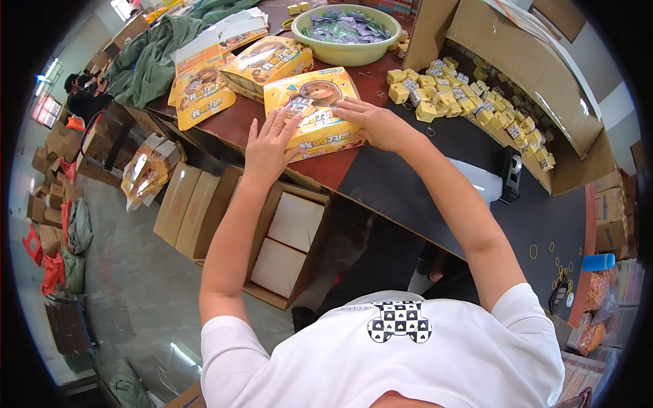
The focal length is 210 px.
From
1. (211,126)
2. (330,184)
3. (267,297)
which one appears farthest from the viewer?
(267,297)

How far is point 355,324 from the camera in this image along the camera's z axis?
0.776 ft

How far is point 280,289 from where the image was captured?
2.651 feet

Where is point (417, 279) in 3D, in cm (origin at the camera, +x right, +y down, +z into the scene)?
(50.9, 36.5, 110.6)

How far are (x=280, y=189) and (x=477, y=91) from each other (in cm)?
86.2

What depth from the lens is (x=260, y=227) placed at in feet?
2.74

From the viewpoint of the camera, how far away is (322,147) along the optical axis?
456mm

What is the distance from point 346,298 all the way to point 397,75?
2.154ft

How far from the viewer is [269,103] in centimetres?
42.6

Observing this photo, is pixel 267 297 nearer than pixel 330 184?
No

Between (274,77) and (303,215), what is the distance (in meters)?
0.55

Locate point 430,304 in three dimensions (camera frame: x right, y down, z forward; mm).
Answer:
(136, 120, 244)

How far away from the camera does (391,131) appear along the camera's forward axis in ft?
1.05

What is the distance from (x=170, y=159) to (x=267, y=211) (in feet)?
3.03

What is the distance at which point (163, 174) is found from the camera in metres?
1.06

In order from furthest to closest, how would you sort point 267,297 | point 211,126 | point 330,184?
point 267,297 → point 211,126 → point 330,184

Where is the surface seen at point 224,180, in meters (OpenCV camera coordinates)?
(-0.445, -0.154, 0.805)

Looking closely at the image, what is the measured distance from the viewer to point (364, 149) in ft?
1.60

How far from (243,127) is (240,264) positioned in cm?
38.8

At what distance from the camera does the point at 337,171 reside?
1.607ft

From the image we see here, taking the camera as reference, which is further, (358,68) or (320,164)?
(358,68)

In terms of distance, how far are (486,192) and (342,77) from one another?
1.459ft

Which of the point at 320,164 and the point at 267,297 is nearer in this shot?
the point at 320,164
